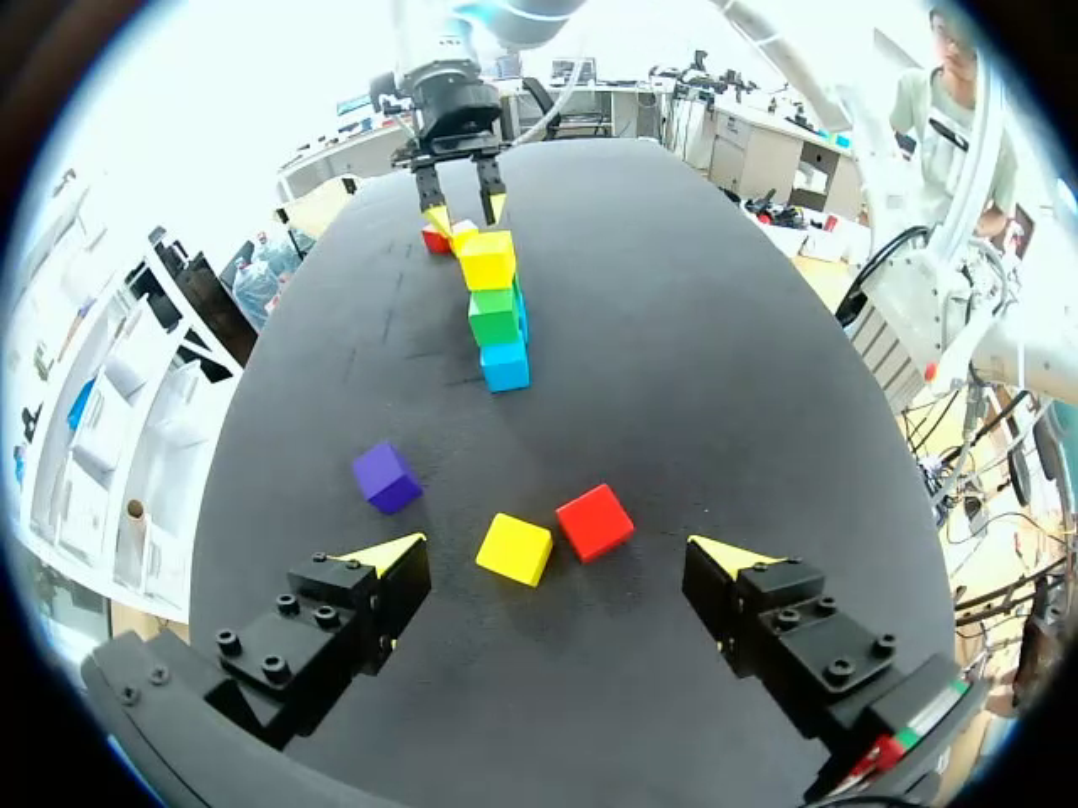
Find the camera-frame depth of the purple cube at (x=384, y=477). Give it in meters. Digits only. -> 0.196
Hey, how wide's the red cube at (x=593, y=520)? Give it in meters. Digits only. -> 0.033
